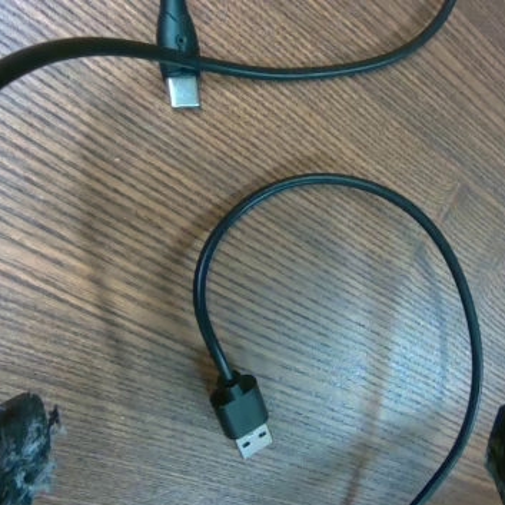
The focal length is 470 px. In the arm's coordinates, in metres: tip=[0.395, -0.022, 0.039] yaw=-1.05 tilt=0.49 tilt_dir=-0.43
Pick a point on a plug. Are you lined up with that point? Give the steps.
Plug: at (238, 402)
Spot straight below the gripper: (208, 345)
Offset right in the image: about 0.008 m
Offset up in the image: about -0.018 m
Image right, in the arm's axes = (cos(yaw), sin(yaw)) = (cos(-1.05), sin(-1.05)) = (0.498, -0.867)
Image up, in the arm's axes = (-sin(yaw), cos(yaw)) = (0.867, 0.498)
Move = offset right * image right + offset up * image up = 0.008 * (0.498, -0.867) + (-0.018) * (0.867, 0.498) = (-0.012, -0.016) m
Goal = tip + move = (0.395, -0.022) + (-0.012, -0.016) = (0.383, -0.038) m
Distance to move = sqrt((-0.012)^2 + (-0.016)^2) = 0.02000 m
Lined up (within 0.02 m)? 0.02000 >= 0.02, so no
